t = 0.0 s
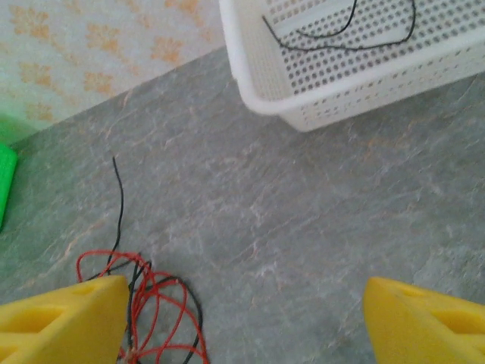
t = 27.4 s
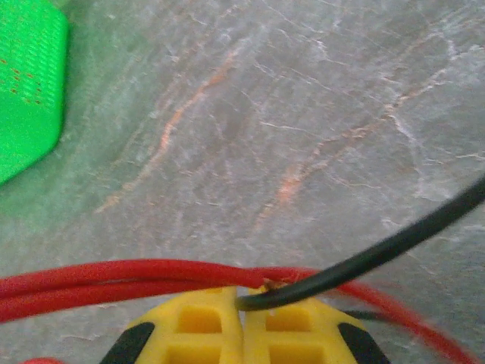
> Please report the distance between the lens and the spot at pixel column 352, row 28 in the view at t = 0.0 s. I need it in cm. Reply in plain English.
I'd say 39.5 cm.
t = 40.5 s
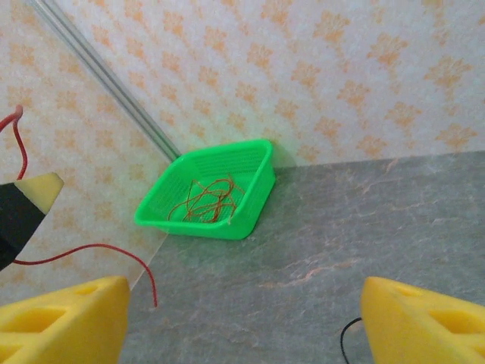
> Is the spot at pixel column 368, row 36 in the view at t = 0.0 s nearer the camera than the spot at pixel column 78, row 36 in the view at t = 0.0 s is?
yep
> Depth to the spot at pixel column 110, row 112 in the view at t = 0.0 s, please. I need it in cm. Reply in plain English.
Its depth is about 53.4 cm.
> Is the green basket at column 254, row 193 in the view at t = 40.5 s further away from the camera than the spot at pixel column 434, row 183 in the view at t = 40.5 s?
yep
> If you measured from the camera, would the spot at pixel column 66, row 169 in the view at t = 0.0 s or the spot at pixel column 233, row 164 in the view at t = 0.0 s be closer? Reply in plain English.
That's the spot at pixel column 233, row 164 in the view at t = 0.0 s.
